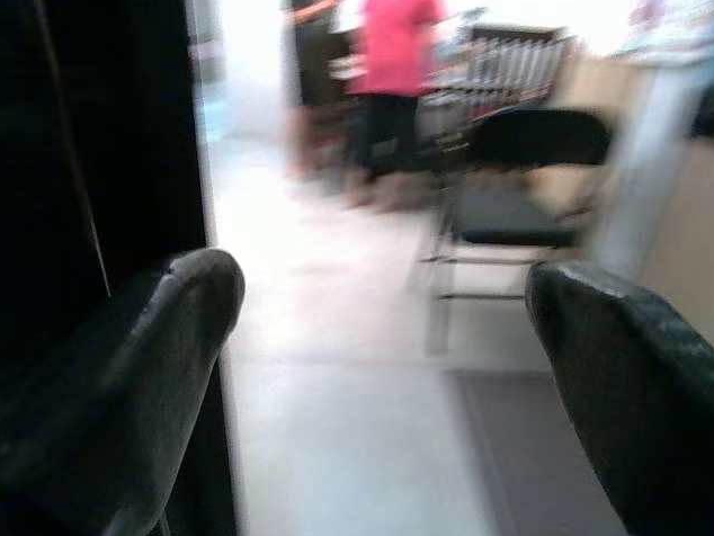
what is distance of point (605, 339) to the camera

2.9 in.

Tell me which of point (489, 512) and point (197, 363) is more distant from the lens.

Point (489, 512).

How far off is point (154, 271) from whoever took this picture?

3.0 in.

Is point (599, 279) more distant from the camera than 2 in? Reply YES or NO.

YES.

